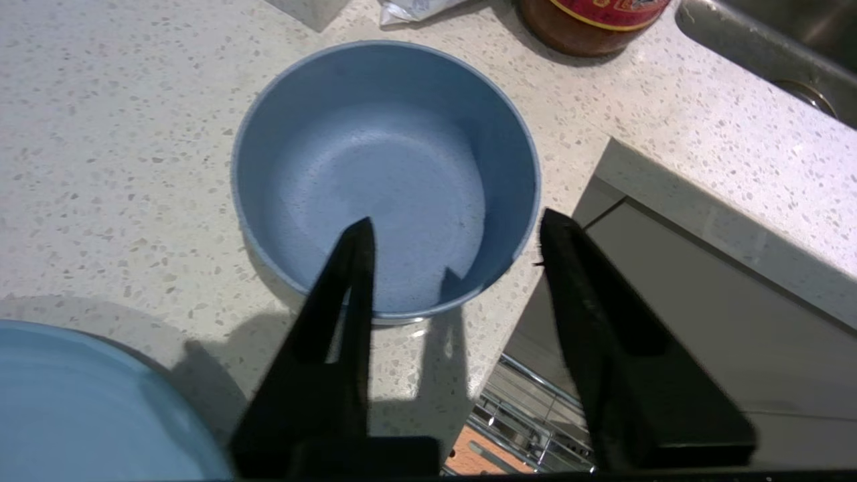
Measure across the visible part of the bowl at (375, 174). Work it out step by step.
True size ~ 12.4 cm
Edges: (241, 122), (529, 235)
Apparent size = sqrt((529 - 241)**2 + (235 - 122)**2) = 309 px
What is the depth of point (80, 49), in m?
0.229
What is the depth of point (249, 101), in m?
0.233
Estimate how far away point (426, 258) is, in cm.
20.9
